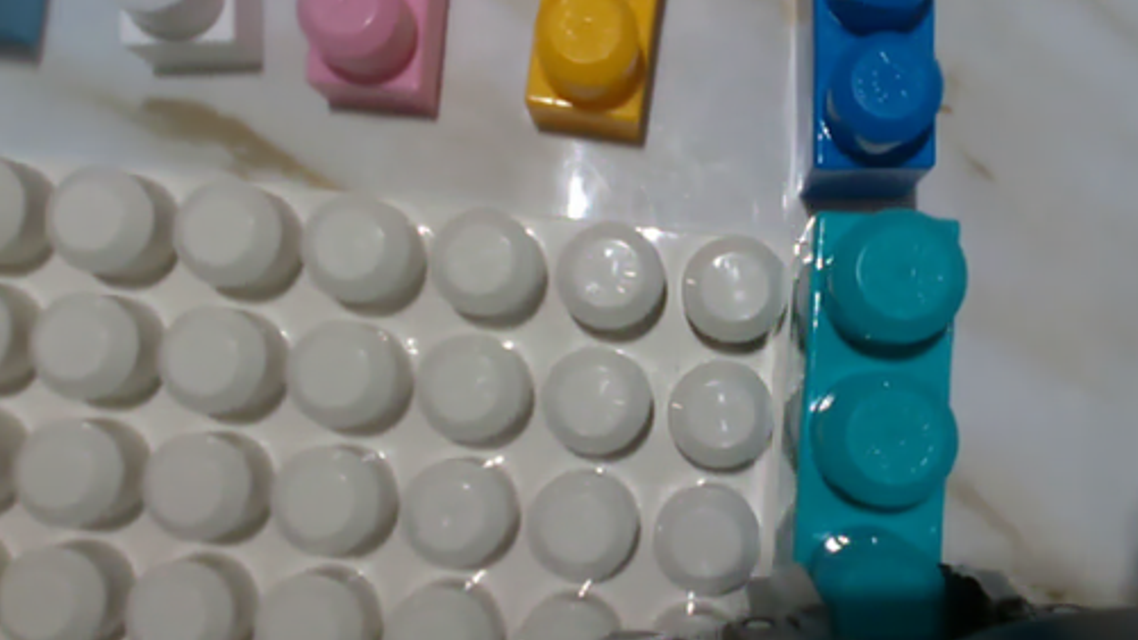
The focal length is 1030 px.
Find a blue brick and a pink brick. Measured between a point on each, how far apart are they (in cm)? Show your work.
Blue brick: pixel (875, 64), depth ≈ 24.6 cm
Pink brick: pixel (371, 3), depth ≈ 26.2 cm
Difference across the image ≈ 12.7 cm
Depth difference = 26.2 − 24.6 = 1.6 cm
Straight-line distance = √(difference across the image² + depth difference²) = √(12.7² + 1.6²) = 12.8 cm
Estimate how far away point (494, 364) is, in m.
0.26
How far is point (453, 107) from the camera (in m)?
0.30
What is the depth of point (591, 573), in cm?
25.9
